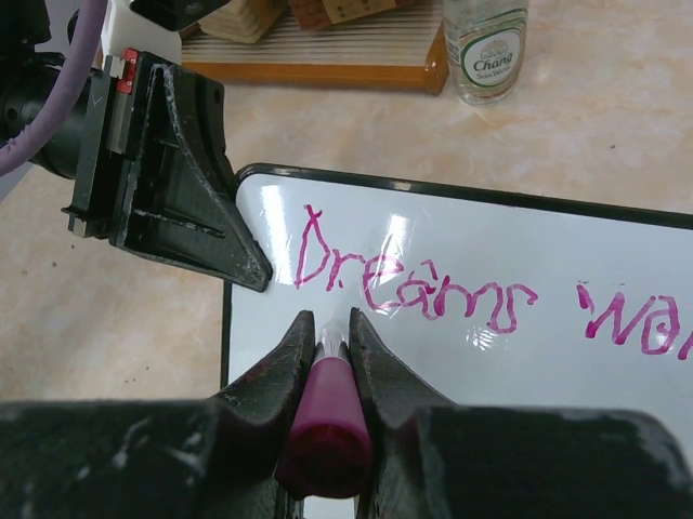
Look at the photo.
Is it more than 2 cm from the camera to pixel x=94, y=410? yes
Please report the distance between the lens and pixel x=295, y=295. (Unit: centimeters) Somewhere near 23 cm.
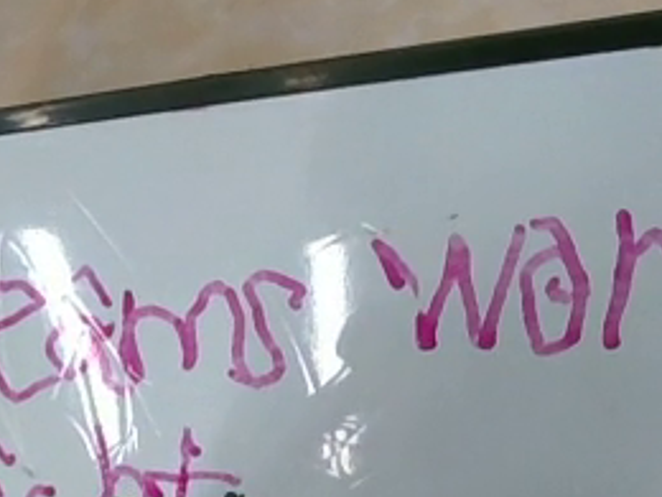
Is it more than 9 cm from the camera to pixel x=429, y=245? yes
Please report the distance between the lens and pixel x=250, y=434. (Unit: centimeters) Somewhere near 21 cm.
